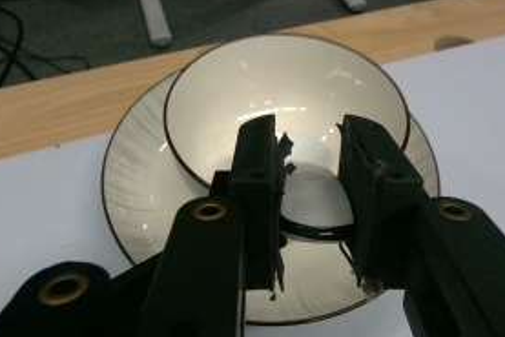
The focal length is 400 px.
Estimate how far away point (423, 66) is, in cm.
32.0
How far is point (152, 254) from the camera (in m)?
0.189
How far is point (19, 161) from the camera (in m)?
0.248
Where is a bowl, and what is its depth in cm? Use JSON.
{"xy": [292, 77], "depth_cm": 22.8}
